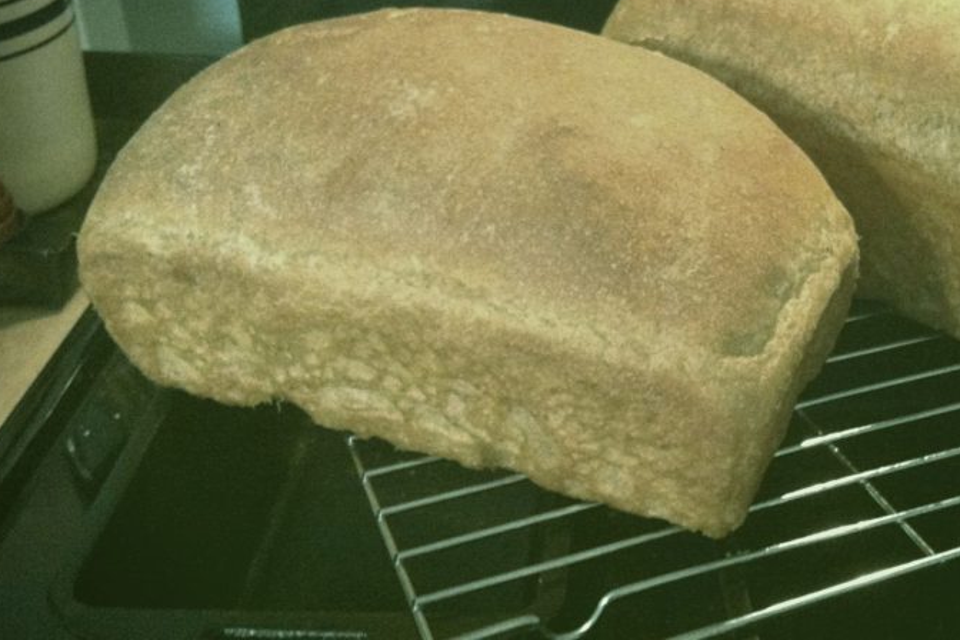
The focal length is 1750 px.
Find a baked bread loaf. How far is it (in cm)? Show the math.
Pixel: (483, 255)
Opposite edges: (102, 185), (839, 320)
Span in pixels = √((839 − 102)² + (320 − 185)²) = 749 px
Actual span ≈ 21.5 cm
Distance = focal length × actual span ÷ span in pixels = 1750 × 21.5 ÷ 749 = 50.2 cm
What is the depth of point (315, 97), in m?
0.515
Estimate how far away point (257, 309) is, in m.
0.512
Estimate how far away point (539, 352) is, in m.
0.487
